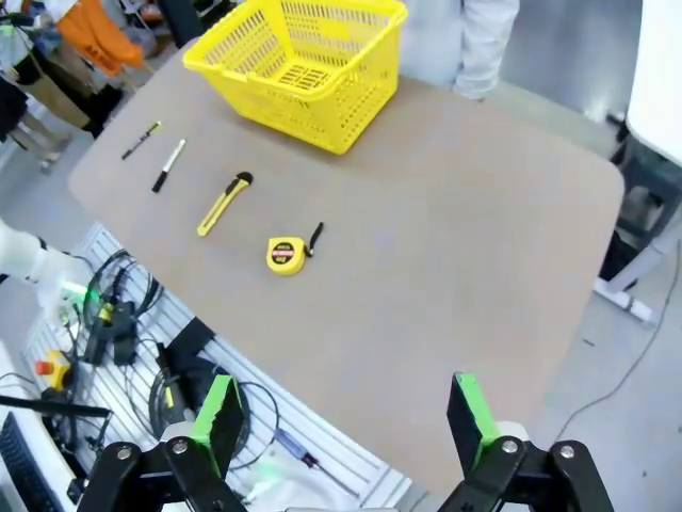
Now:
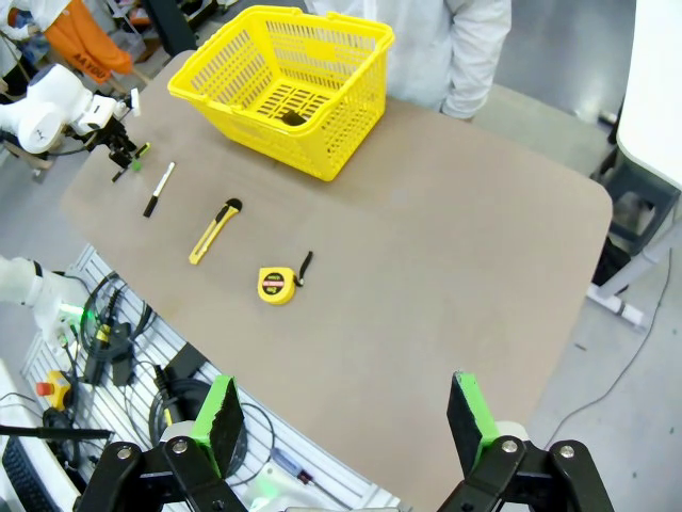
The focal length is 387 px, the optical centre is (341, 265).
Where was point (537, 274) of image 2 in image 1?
[551, 247]
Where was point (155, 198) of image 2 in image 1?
[164, 174]
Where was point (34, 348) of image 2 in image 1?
[36, 329]
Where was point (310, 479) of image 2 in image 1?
[315, 462]
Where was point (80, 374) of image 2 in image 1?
[81, 354]
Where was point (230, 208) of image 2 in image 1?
[241, 181]
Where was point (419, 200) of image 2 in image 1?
[431, 173]
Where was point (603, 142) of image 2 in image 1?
[612, 139]
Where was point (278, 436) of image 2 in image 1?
[283, 417]
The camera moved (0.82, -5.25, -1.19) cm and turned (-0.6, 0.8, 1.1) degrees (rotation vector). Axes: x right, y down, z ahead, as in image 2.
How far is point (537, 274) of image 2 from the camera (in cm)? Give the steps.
Match in image 1: (551, 247)
Lens distortion: too large to triangulate
Depth ≈ 53.9 cm
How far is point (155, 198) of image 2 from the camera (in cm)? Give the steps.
Match in image 1: (164, 174)
Lens distortion: too large to triangulate
Depth ≈ 75.8 cm
